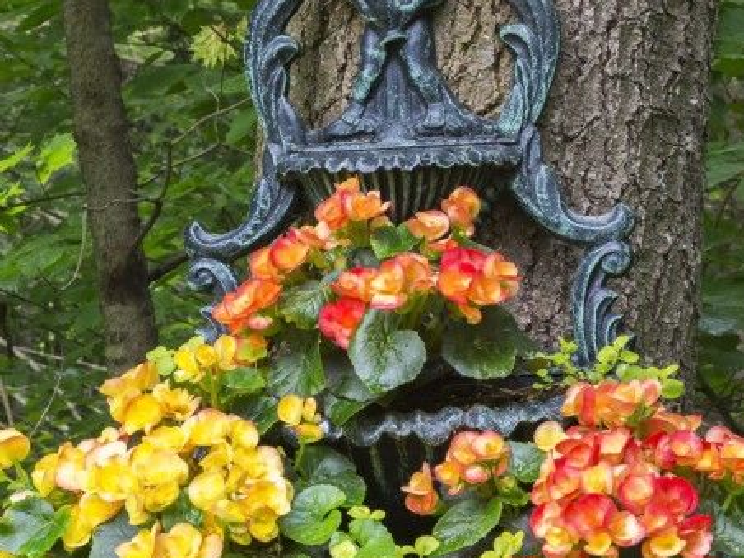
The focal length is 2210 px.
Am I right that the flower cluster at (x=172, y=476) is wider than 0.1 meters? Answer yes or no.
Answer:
yes
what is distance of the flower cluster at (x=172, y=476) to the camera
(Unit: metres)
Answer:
approximately 1.44 meters
